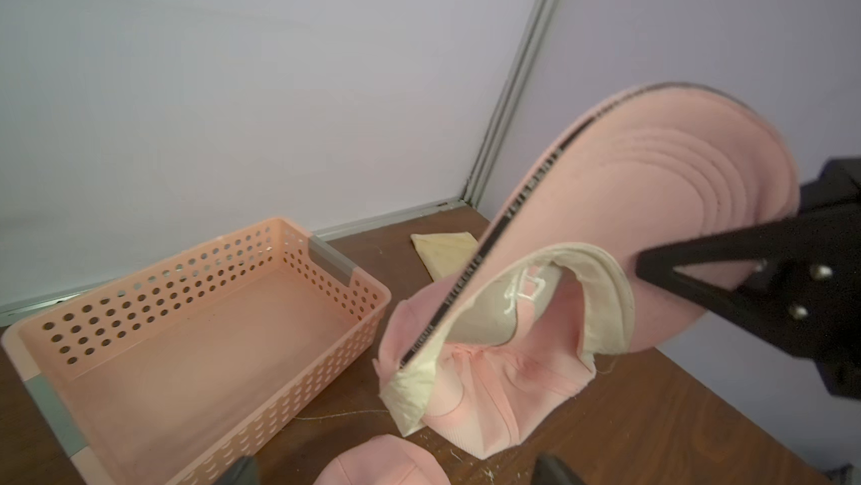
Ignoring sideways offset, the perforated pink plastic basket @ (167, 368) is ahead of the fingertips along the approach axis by 22.2 cm.
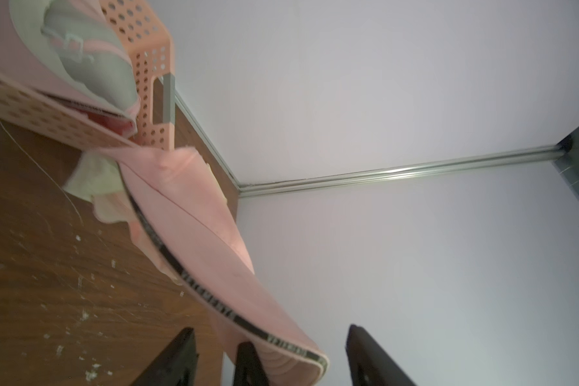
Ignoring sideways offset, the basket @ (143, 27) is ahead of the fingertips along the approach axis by 34.1 cm.
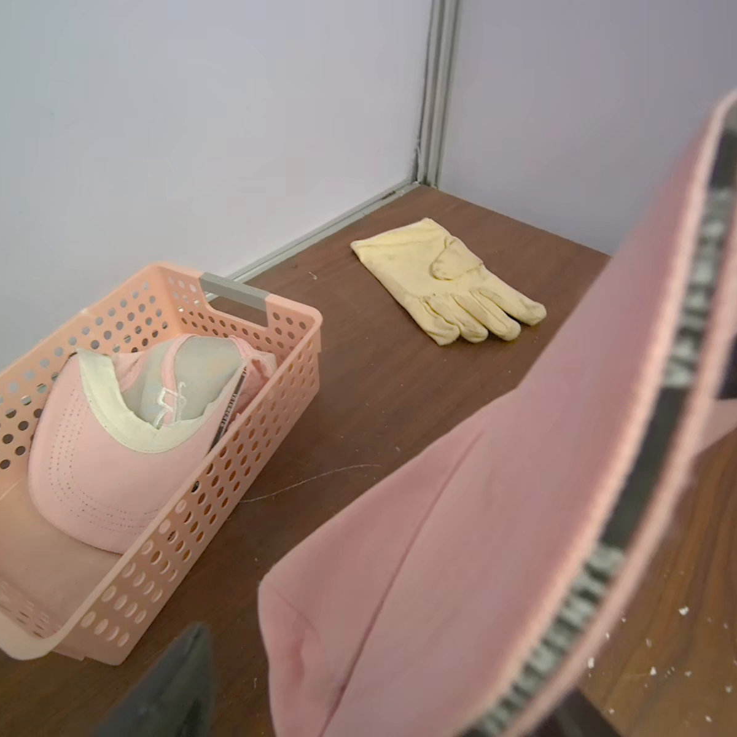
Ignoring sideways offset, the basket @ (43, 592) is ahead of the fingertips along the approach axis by 14.9 cm.
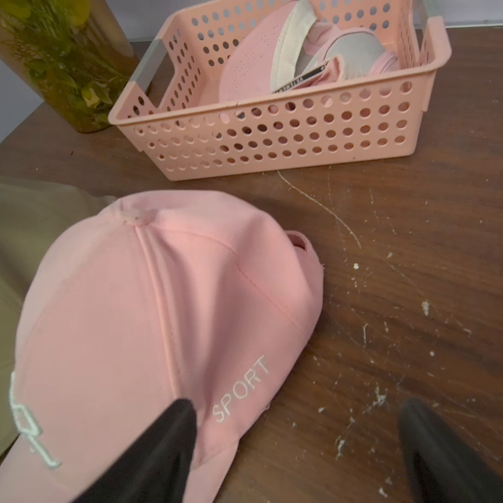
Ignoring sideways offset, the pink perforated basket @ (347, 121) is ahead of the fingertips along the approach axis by 19.8 cm.
